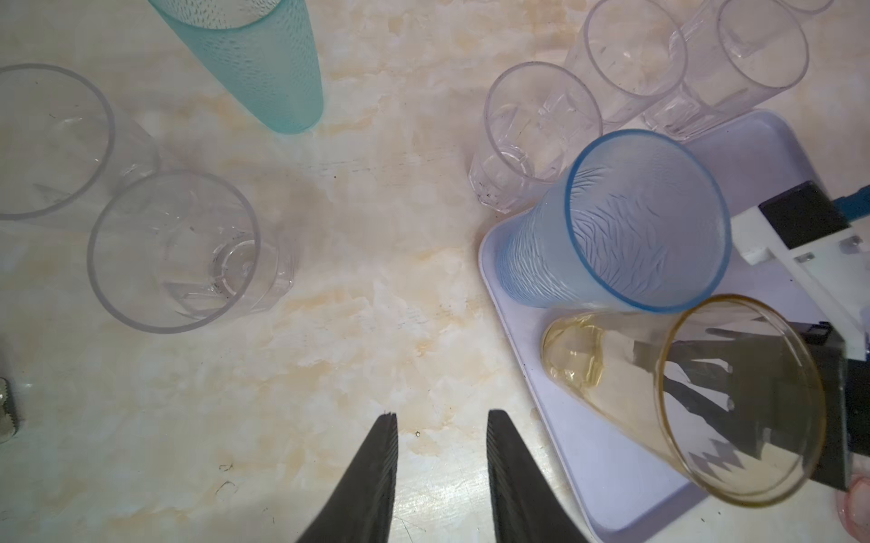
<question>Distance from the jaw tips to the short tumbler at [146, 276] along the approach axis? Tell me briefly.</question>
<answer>The short tumbler at [146, 276] is 0.10 metres ahead.</answer>
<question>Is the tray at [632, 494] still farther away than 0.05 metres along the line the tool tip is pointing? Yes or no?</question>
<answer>Yes.</answer>
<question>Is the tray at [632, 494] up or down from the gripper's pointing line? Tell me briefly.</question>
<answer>You'd move down.</answer>
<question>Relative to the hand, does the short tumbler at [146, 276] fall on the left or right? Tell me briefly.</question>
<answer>It's left for the short tumbler at [146, 276].</answer>
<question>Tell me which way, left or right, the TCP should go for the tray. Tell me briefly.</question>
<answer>For the tray, it's right.</answer>
